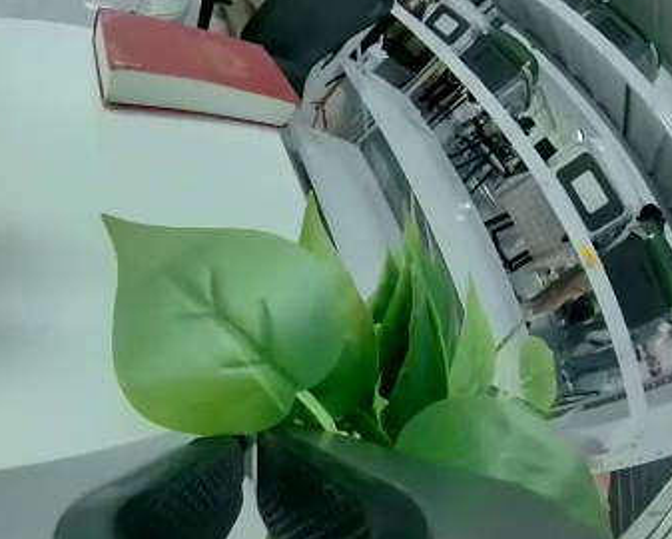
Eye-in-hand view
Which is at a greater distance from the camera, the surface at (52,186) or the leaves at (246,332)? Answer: The surface at (52,186) is the more distant one.
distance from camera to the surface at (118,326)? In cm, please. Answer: It's roughly 7.5 cm from the lens.
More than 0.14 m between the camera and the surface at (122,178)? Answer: yes
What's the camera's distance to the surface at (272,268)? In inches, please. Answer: I'd say 3.7 in.
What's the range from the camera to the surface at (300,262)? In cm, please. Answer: Estimated at 9.8 cm.
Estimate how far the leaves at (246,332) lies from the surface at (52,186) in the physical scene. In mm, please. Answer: Just about 245 mm.
